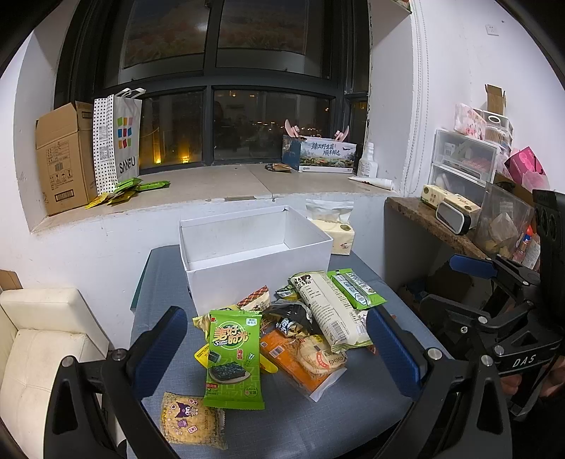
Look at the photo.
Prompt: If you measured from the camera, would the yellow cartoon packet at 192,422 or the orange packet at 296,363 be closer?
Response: The yellow cartoon packet sits closer.

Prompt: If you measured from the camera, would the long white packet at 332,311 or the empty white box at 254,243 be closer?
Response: The long white packet sits closer.

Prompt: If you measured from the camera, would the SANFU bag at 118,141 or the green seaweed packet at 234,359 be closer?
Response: The green seaweed packet sits closer.

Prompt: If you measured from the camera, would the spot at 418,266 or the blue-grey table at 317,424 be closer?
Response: The blue-grey table at 317,424 sits closer.

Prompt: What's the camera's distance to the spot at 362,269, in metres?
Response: Approximately 0.536 metres.

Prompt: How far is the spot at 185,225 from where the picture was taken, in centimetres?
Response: Close to 46.9 centimetres.

